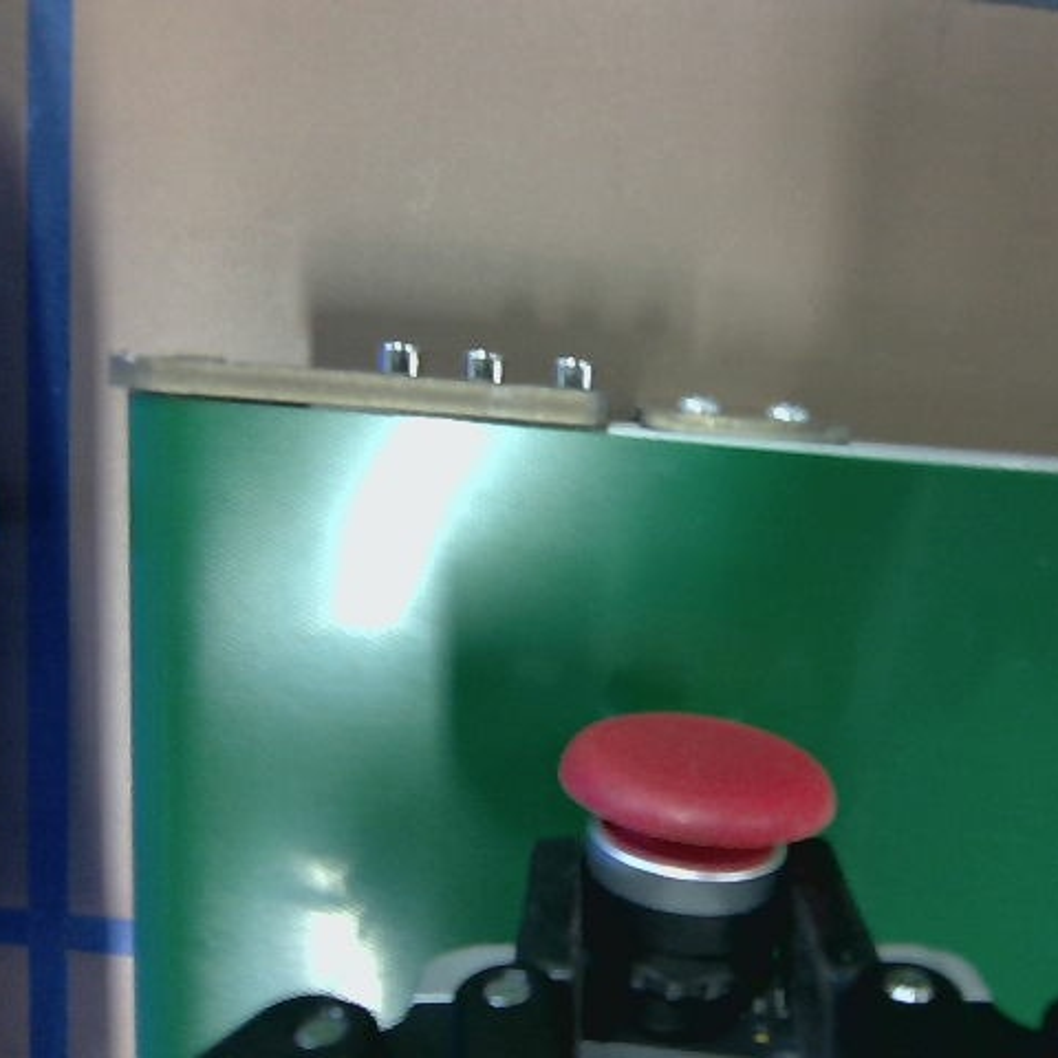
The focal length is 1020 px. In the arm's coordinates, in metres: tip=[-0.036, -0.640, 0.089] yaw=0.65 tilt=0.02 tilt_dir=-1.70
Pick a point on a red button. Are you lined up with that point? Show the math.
Red button: pixel (695, 785)
Going straight down, the gripper lands at: (695, 898)
Offset right in the picture: about -0.001 m
Offset up in the picture: about 0.022 m
Picture right, in the arm's axes = (cos(yaw), sin(yaw)) = (cos(0.65), sin(0.65)) = (0.796, 0.605)
Picture up, in the arm's axes = (-sin(yaw), cos(yaw)) = (-0.605, 0.796)
Move = offset right * picture right + offset up * picture up = -0.001 * (0.796, 0.605) + 0.022 * (-0.605, 0.796) = (-0.014, 0.017) m
Target = tip + move = (-0.036, -0.640) + (-0.014, 0.017) = (-0.050, -0.623) m
Distance to move = sqrt((-0.014)^2 + 0.017^2) = 0.022 m
Lined up (within 0.02 m)? 0.022 >= 0.02, so no
